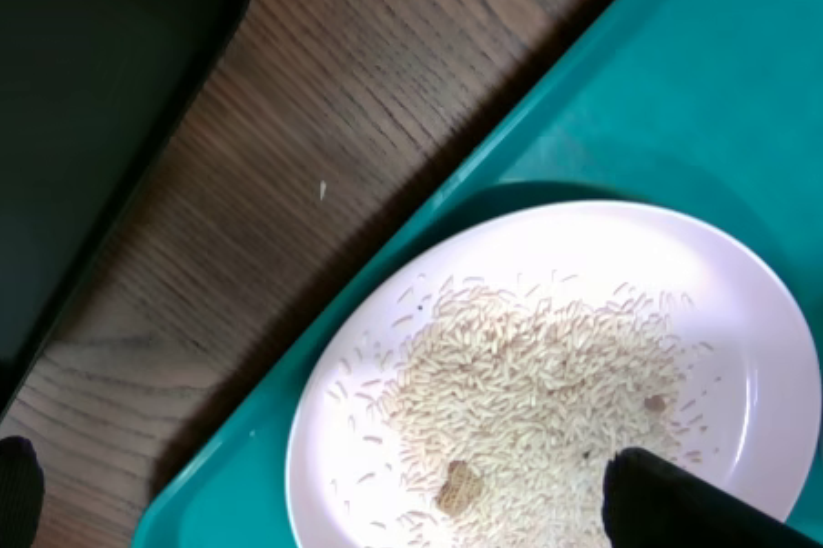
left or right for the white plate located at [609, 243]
right
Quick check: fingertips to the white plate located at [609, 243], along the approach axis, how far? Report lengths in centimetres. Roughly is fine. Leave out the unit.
11
